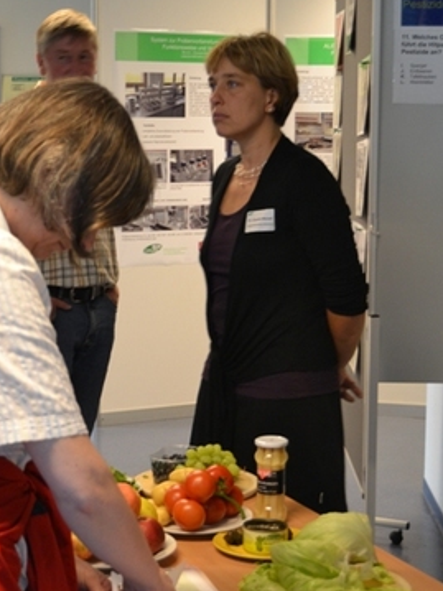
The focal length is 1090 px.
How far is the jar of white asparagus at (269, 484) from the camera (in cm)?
213.1
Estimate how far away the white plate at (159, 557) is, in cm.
200.6
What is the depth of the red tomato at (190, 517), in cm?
210.7
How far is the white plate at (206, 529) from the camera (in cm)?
213.6
